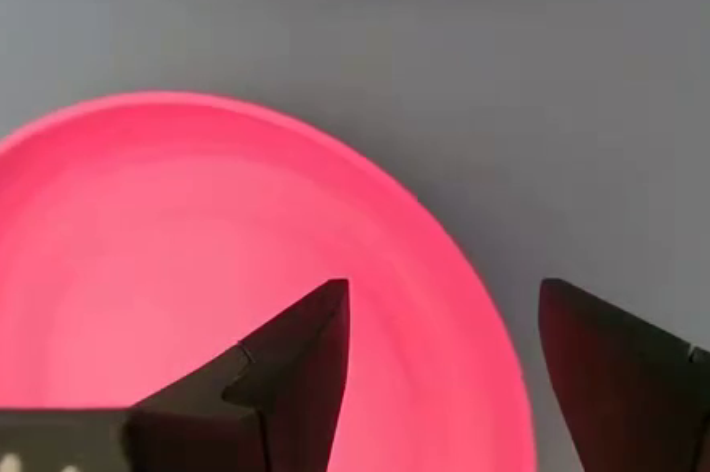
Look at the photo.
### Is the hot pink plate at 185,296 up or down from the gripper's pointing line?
down

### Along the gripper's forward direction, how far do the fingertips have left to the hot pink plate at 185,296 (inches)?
1.7 in

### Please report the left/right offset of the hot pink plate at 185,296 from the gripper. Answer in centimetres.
left by 7.5 cm

